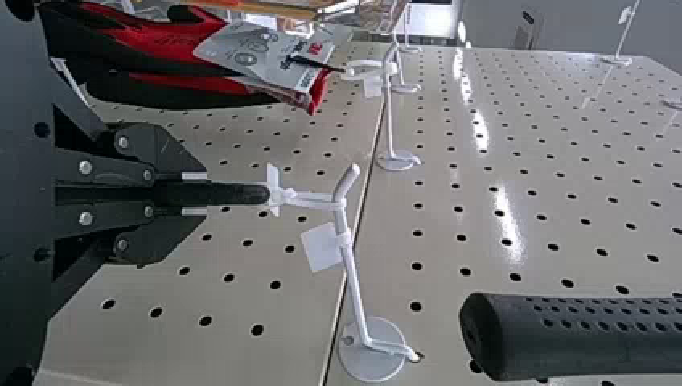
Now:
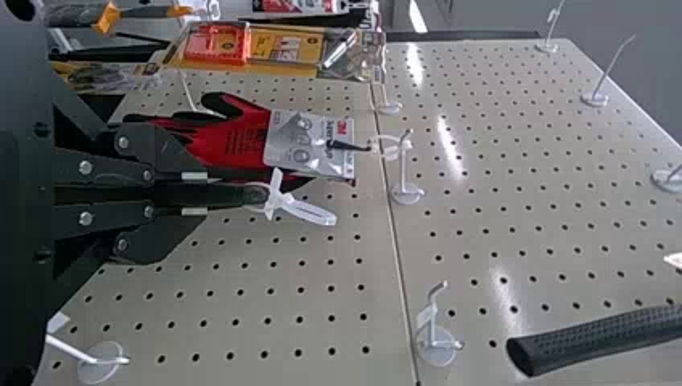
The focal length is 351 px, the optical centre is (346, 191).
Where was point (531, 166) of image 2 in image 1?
[582, 155]
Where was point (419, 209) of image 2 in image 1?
[408, 178]
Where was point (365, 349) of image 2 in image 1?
[261, 332]
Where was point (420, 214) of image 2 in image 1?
[408, 183]
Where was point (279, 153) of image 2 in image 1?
[217, 50]
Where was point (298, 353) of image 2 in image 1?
[160, 314]
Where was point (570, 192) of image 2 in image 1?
[642, 187]
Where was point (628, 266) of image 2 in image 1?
out of view
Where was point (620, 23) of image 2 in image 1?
out of view
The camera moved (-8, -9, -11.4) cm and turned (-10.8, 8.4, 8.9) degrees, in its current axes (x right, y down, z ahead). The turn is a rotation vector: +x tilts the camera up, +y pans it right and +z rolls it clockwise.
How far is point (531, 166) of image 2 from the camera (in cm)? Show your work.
In image 1: (582, 155)
Lens distortion: small
Corrected for the turn = (582, 155) rotated by (10.8, -8.4, -8.9) degrees = (509, 60)
Shift in y = 60 - 166 = -106 px
Pixels from centre = 60 - 191 = -131 px
Depth = (focal length * move down - pixels from centre * move ahead) / shift = (351 * (-9) - (-131) * (-11.4)) / (-106) = (-3159 - 1493.4) / (-106) = -4652.4 / (-106) = 43.9 cm
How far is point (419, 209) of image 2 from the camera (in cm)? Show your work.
In image 1: (408, 178)
Lens distortion: small
Corrected for the turn = (408, 178) rotated by (10.8, -8.4, -8.9) degrees = (349, 106)
Shift in y = 106 - 209 = -103 px
Pixels from centre = 106 - 191 = -85 px
Depth = (focal length * move down - pixels from centre * move ahead) / shift = (351 * (-9) - (-85) * (-11.4)) / (-103) = (-3159 - 969) / (-103) = -4128 / (-103) = 40.1 cm
